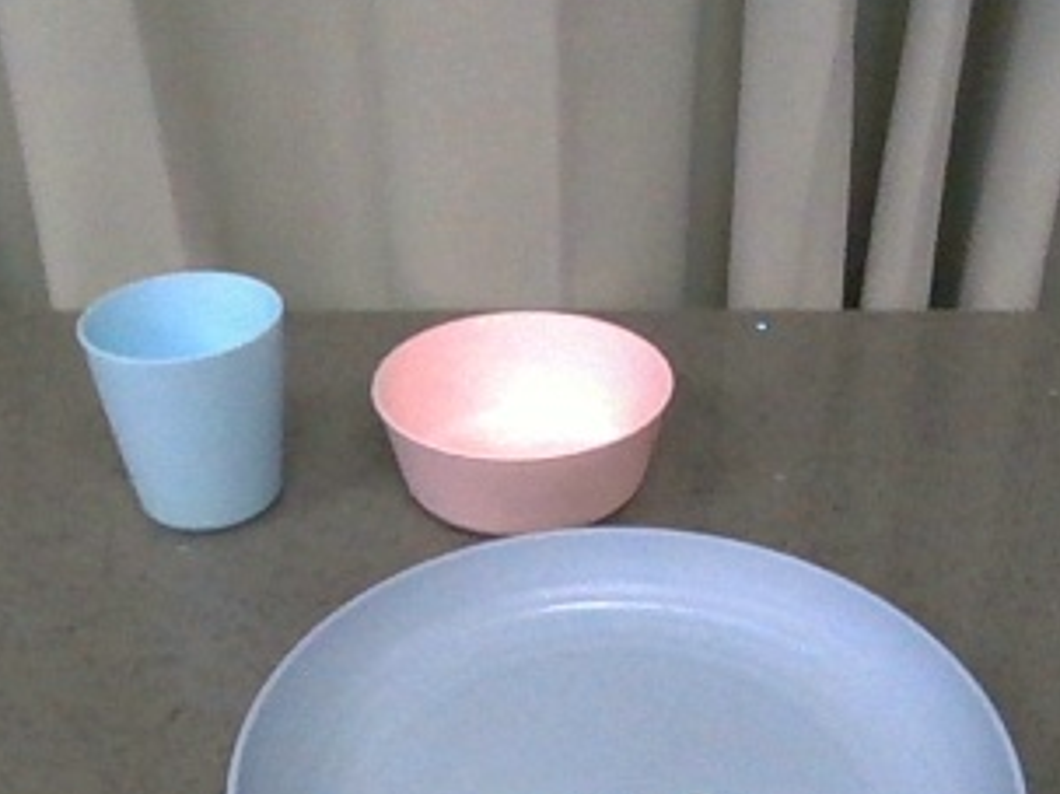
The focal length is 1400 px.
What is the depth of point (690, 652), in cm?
47.1
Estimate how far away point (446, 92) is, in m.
0.652
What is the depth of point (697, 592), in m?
0.482
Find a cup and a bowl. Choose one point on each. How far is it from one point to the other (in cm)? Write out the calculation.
Cup: pixel (222, 456), depth ≈ 52.8 cm
Bowl: pixel (523, 414), depth ≈ 60.1 cm
Difference across the image ≈ 11.5 cm
Depth difference = 60.1 − 52.8 = 7.3 cm
Distance = √(difference across the image² + depth difference²) = √(11.5² + 7.3²) = 13.6 cm
